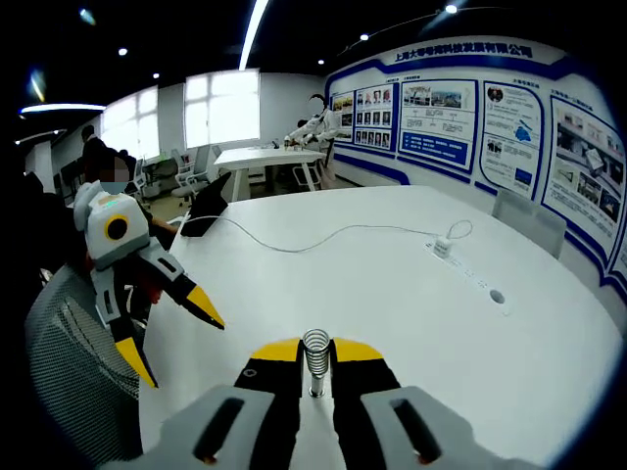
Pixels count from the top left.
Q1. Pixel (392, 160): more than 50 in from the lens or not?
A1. Yep

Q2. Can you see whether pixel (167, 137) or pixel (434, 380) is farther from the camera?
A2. Pixel (167, 137)

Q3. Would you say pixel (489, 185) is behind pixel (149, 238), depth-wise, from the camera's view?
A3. Yep

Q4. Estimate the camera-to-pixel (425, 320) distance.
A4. 10 in

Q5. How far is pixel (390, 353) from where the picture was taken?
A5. 9 in

